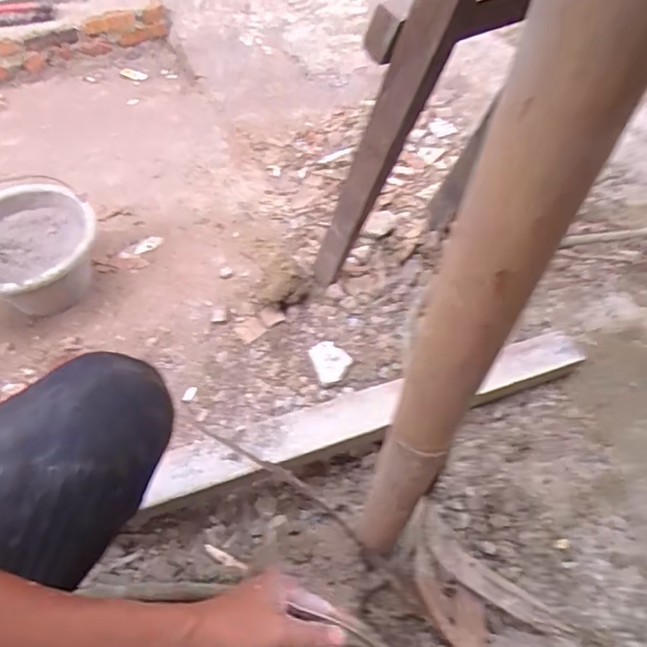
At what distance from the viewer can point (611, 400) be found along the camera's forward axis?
887 mm

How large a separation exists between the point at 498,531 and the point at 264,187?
0.914 metres

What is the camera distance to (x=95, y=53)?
1506mm

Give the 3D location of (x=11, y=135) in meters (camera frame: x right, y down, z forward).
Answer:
(-0.848, -0.510, 1.375)

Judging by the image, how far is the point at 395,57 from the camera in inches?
26.34

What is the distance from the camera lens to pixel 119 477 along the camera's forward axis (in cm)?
42.1

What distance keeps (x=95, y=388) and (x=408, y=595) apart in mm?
497

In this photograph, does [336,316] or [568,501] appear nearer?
[568,501]

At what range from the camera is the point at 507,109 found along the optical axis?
26.0 centimetres

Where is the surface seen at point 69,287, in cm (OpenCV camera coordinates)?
(-51.8, -7.5, 106.4)

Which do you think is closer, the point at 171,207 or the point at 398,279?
the point at 398,279

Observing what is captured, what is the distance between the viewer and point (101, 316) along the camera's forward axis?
1039 mm

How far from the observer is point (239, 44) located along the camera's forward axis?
1553 millimetres

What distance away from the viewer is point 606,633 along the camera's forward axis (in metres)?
0.673

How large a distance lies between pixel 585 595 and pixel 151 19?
1.756 meters

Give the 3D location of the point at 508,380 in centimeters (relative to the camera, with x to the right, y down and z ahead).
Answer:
(28.3, 8.5, 86.1)

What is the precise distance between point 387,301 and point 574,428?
38.8 centimetres

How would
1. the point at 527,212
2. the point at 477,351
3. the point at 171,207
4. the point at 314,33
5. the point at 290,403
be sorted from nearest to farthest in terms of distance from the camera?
the point at 527,212, the point at 477,351, the point at 290,403, the point at 171,207, the point at 314,33

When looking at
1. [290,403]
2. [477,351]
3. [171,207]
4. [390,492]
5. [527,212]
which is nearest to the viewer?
[527,212]

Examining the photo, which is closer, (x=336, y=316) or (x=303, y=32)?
(x=336, y=316)

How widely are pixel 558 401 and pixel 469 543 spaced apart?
266mm

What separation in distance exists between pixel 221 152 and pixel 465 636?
3.767ft

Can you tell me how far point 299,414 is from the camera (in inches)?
31.36
